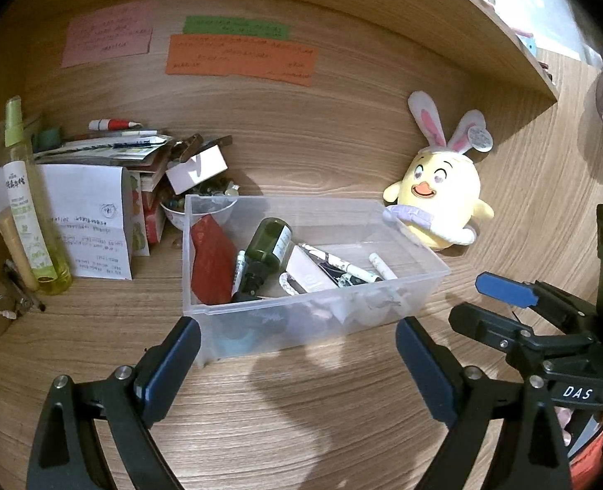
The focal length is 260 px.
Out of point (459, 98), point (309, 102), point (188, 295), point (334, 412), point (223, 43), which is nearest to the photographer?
point (188, 295)

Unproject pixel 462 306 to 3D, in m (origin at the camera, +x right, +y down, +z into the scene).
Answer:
(0.092, 0.034, 0.121)

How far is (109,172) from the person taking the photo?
173 mm

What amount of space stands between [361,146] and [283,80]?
6.87 inches

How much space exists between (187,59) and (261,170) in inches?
8.23

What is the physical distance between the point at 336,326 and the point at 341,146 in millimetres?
298

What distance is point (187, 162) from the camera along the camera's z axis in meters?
0.27

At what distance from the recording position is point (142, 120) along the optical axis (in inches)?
10.78

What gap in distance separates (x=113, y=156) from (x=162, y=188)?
0.318 ft

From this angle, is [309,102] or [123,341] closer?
[123,341]

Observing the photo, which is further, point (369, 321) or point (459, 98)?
point (459, 98)

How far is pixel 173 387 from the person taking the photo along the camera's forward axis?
73mm

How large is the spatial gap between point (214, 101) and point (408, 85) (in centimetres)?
32.3

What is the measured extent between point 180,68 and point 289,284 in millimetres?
316

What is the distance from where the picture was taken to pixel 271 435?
150mm

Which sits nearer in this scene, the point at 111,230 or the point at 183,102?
the point at 111,230

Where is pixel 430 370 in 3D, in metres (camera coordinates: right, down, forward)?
(0.046, 0.044, 0.074)

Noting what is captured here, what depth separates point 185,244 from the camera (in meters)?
0.19

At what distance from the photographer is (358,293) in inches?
7.72

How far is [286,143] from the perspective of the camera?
36.9 centimetres

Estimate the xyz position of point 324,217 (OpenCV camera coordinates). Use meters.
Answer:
(0.030, -0.037, 0.337)

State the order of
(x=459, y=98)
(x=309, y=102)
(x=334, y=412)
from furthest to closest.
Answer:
1. (x=459, y=98)
2. (x=309, y=102)
3. (x=334, y=412)

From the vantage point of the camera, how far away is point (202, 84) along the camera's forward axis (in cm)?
27.8
